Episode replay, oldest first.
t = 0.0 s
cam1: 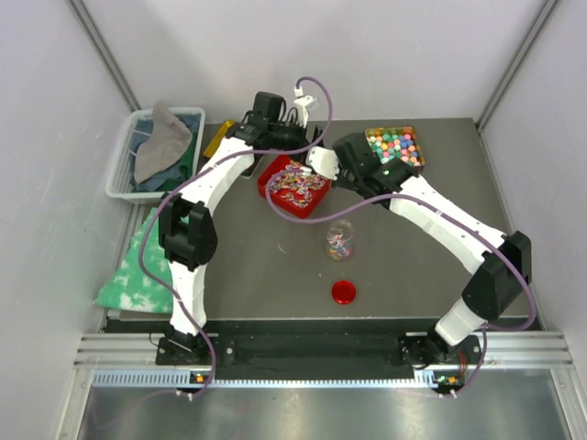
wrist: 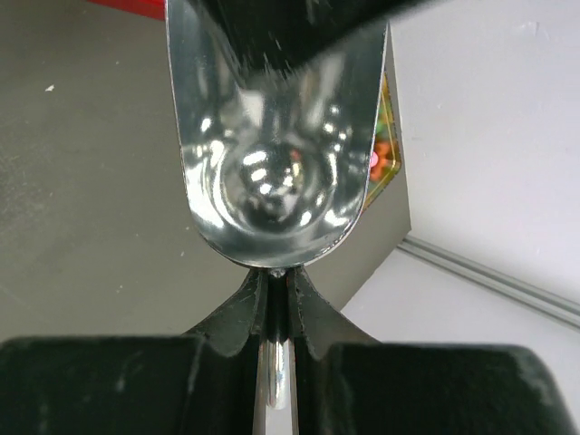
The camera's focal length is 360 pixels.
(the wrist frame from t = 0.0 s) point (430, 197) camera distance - 64.0 centimeters
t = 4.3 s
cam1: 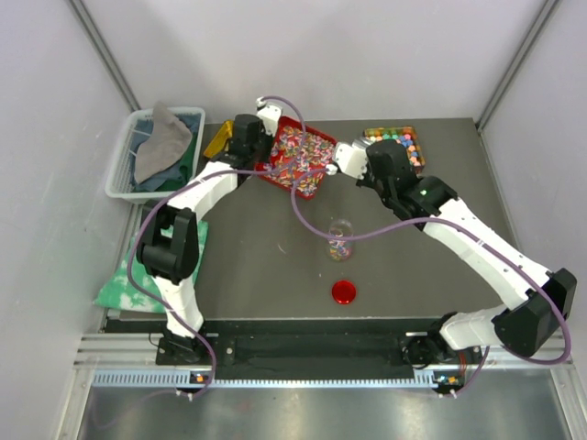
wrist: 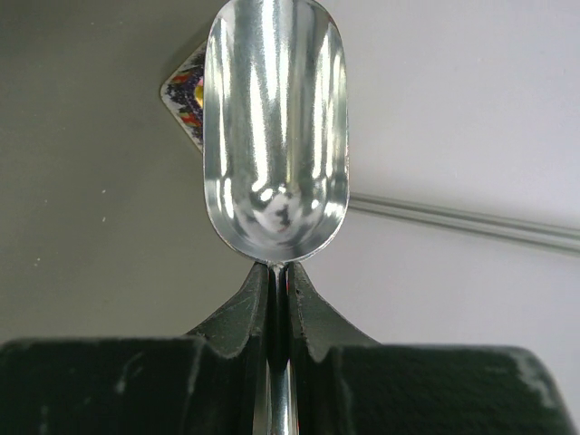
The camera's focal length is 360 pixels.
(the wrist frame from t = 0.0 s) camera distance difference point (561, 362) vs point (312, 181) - 40.4 centimeters
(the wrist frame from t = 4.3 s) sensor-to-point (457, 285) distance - 57.5 centimeters
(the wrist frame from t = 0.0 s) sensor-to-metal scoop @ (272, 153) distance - 11.4 centimeters
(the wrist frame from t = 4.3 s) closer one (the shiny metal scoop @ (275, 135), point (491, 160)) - the shiny metal scoop @ (275, 135)
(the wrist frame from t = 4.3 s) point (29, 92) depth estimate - 29.0 centimeters
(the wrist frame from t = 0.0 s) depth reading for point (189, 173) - 11.3 centimeters
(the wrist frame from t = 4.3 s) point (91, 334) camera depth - 37.1 centimeters
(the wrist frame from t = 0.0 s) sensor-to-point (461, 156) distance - 53.6 centimeters
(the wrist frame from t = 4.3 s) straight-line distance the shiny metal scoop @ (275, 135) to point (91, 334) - 35.9 centimeters
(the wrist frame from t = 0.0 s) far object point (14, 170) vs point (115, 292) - point (115, 292)
